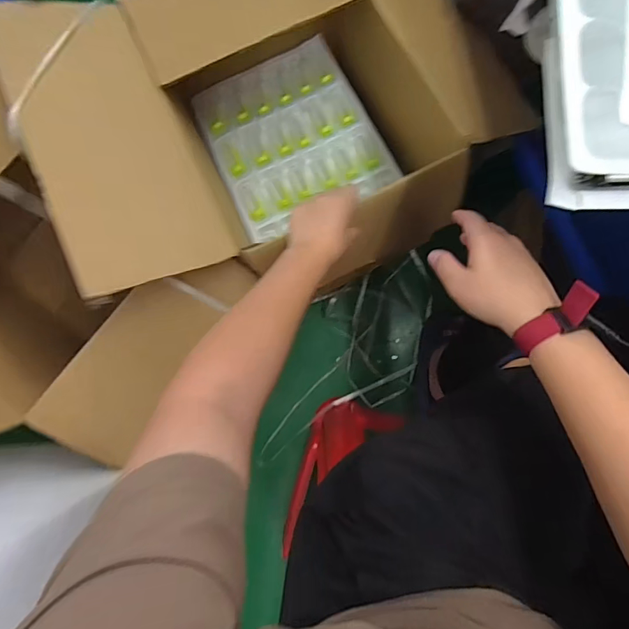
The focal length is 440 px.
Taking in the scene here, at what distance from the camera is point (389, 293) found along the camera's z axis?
1.055 metres

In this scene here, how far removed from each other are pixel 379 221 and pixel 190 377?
0.427 metres

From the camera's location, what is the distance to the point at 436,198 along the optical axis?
0.688m

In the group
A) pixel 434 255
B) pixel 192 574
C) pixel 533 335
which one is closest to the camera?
pixel 192 574

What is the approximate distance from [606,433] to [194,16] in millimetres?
830

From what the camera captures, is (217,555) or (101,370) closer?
(217,555)

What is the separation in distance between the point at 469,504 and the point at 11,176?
79.6 centimetres

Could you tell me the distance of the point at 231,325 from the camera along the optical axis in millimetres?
423

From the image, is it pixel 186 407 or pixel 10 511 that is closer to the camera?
pixel 186 407

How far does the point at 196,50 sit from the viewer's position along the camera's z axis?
716mm

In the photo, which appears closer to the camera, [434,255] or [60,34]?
[434,255]

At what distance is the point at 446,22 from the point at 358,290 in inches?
22.47

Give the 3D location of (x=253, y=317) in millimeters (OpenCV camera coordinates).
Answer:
(-58, 2, 442)

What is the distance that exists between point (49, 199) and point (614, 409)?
25.66 inches

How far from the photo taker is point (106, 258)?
1.893 feet

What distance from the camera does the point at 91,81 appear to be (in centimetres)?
65.9

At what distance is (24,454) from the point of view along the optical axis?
2.438 feet

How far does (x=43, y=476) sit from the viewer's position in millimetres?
779

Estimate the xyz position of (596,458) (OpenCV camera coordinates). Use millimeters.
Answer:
(198, 101, 289)

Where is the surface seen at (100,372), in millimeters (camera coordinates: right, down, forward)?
(-310, 83, 683)

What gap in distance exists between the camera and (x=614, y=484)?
0.913ft

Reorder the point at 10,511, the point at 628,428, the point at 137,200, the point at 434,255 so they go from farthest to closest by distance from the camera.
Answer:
the point at 10,511 > the point at 137,200 > the point at 434,255 > the point at 628,428

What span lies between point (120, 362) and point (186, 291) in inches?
5.69
